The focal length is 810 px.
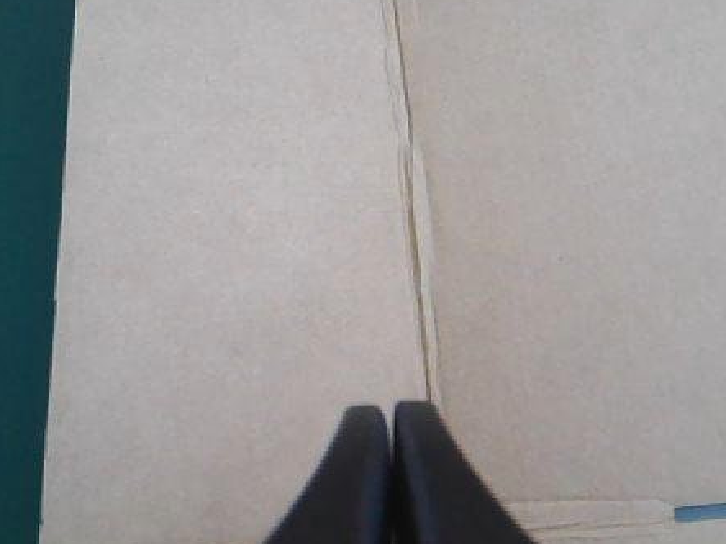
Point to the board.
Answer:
(240,228)

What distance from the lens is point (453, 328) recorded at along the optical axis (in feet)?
0.786

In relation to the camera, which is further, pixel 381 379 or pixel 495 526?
pixel 381 379

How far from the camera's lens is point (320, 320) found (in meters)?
0.250

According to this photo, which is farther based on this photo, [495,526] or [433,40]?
[433,40]

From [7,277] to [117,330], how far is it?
4.8cm

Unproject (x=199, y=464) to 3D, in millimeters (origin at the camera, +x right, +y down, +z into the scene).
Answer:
(-49, 57, 244)

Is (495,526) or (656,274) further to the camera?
(656,274)

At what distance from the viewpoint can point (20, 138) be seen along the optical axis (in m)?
0.301

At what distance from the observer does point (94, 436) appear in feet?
0.837

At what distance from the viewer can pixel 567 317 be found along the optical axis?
23.3cm

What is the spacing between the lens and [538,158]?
0.251 metres

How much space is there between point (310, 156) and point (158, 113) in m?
0.062

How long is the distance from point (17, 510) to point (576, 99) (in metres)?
0.214

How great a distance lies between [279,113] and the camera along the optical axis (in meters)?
0.277

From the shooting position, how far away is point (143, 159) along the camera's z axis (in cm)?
28.5

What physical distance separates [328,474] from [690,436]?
0.152 m

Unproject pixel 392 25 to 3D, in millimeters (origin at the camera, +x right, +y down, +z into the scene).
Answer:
(10, -85, 278)
